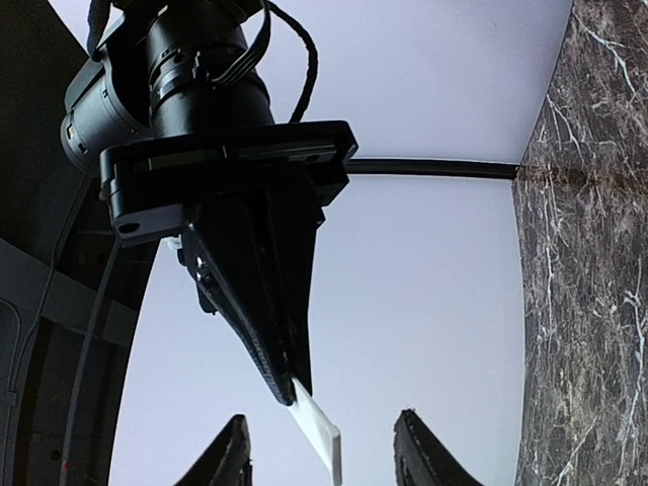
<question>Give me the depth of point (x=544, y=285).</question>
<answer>52 centimeters</answer>
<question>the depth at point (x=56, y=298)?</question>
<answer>183 centimeters</answer>
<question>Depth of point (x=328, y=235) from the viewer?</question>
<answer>84 centimeters</answer>
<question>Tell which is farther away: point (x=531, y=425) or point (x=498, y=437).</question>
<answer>Point (x=498, y=437)</answer>
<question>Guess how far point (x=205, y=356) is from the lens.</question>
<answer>77 centimeters</answer>
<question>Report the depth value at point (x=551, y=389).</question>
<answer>43 centimeters</answer>
